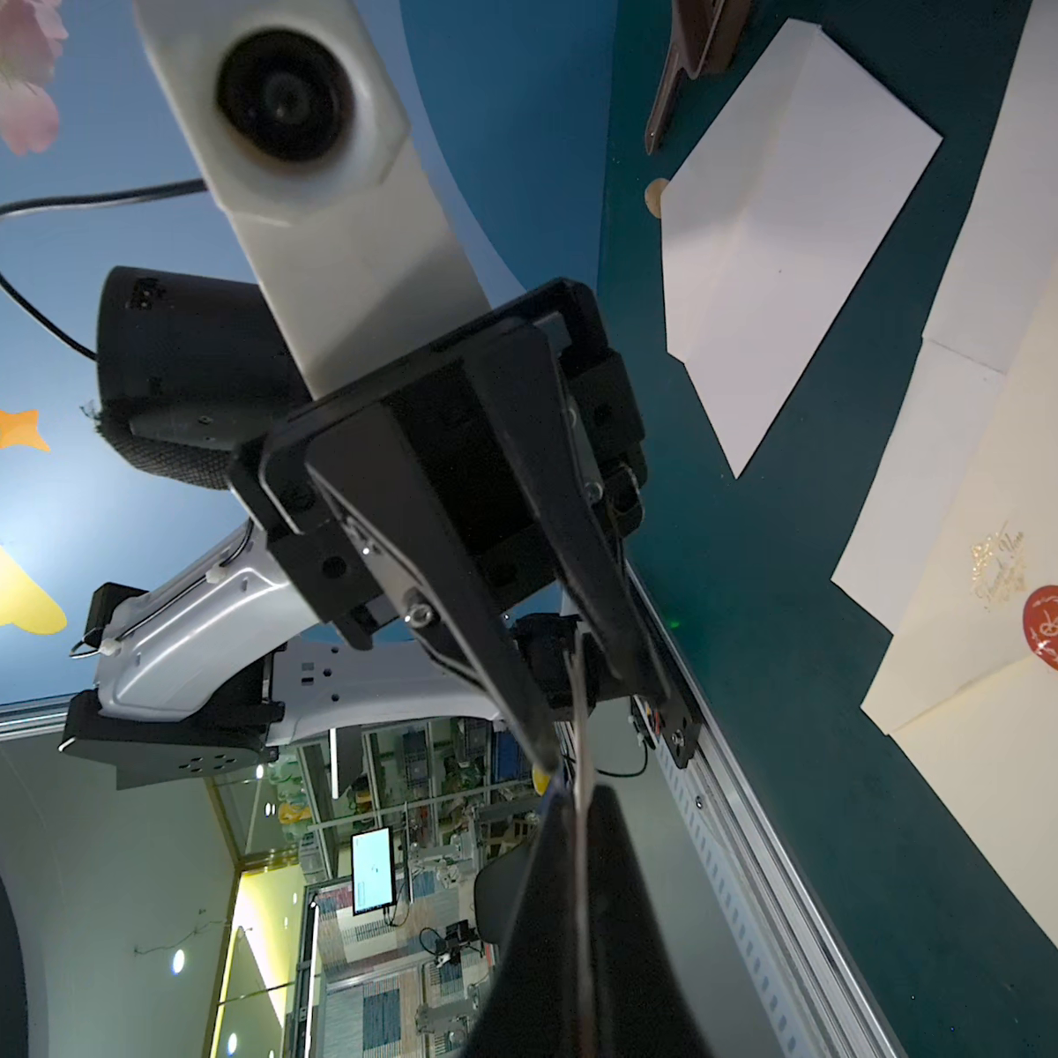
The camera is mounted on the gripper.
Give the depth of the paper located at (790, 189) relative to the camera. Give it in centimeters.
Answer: approx. 33.7 cm
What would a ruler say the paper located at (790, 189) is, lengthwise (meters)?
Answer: approx. 0.210 m
